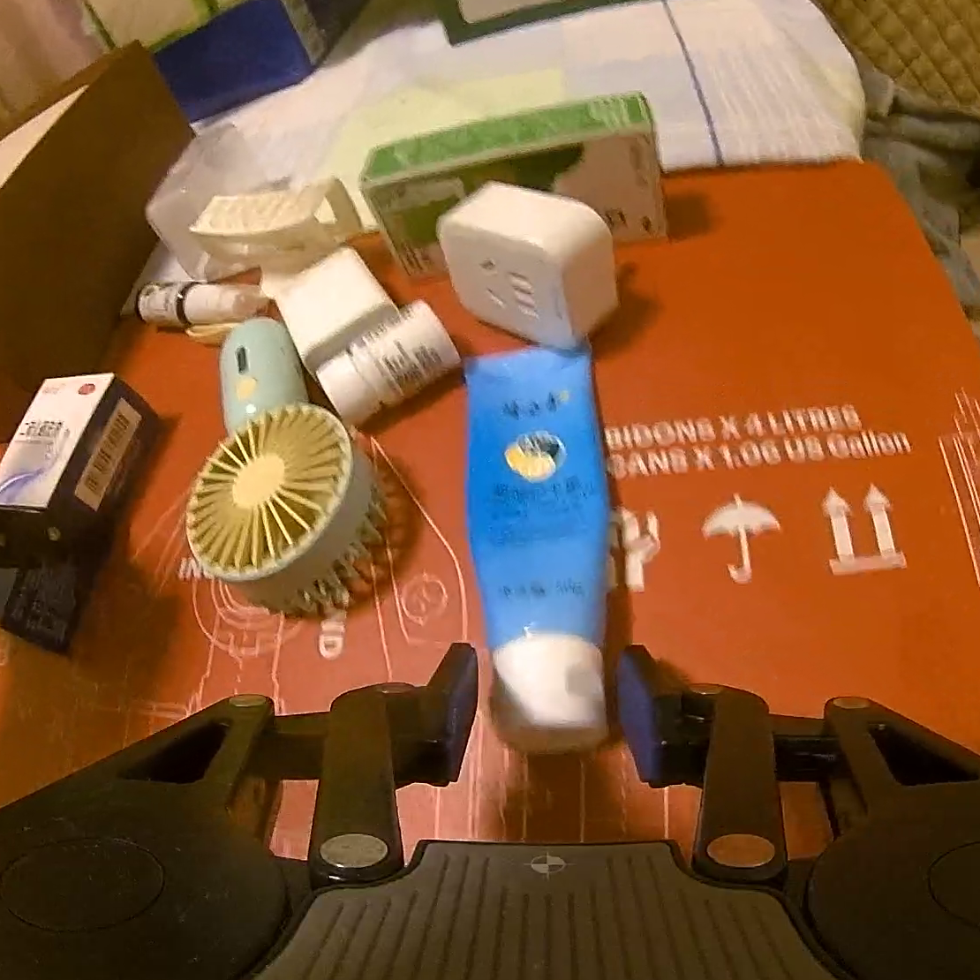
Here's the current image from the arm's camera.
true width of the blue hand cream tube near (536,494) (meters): 0.037
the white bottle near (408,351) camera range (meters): 0.223
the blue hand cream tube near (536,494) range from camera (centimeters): 19.5
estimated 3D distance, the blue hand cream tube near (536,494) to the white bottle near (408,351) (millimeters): 73
